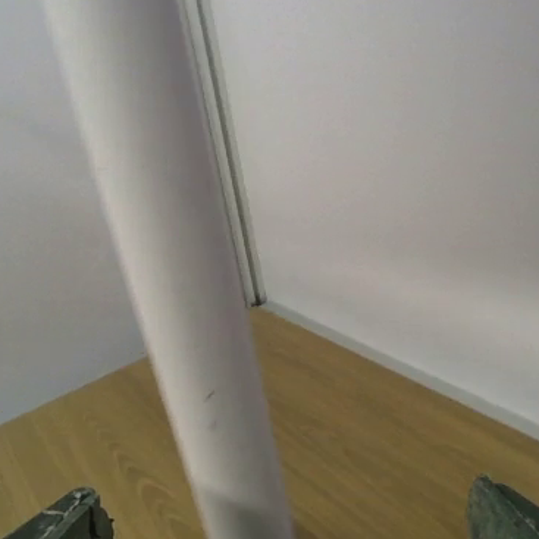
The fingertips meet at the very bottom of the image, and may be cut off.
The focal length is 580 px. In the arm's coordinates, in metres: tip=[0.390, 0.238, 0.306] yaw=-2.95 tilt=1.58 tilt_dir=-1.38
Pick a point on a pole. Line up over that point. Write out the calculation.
Pole: pixel (113, 16)
Where the gripper would land: below the image
Gap right in the image ≈ -0.013 m
Gap up in the image ≈ 0.016 m
Image right, in the arm's axes = (cos(yaw), sin(yaw)) = (cos(-2.95), sin(-2.95)) = (-0.982, -0.190)
Image up, in the arm's axes = (-sin(yaw), cos(yaw)) = (0.190, -0.982)
Move = gap right × image right + gap up × image up = -0.013 × (-0.982, -0.190) + 0.016 × (0.190, -0.982) = (0.016, -0.013) m
Target = tip + move = (0.390, 0.238) + (0.016, -0.013) = (0.406, 0.225) m
Distance to move = √(0.016² + (-0.013)²) = 0.021 m
Lined up to begin with (within 0.02 m)? 0.021 ≥ 0.02, so no
